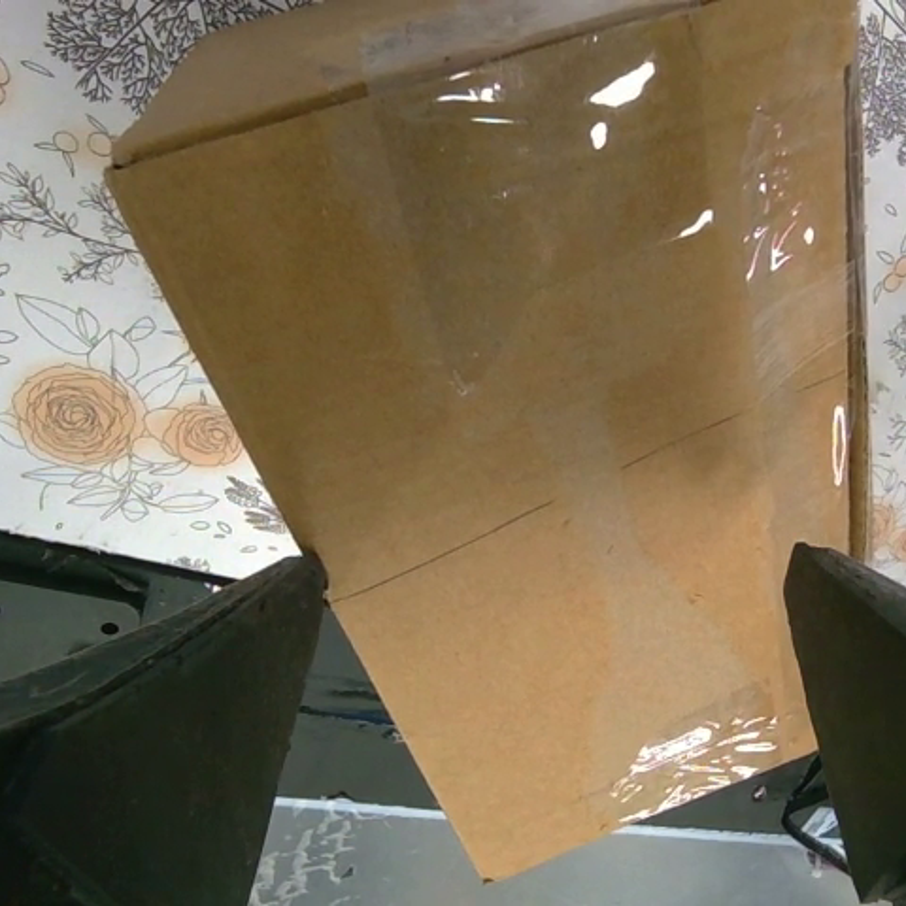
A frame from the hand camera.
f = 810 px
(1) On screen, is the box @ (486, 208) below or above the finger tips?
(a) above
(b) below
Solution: a
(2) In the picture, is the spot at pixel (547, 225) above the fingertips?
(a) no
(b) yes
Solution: b
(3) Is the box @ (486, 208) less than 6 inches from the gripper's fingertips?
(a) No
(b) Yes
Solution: b
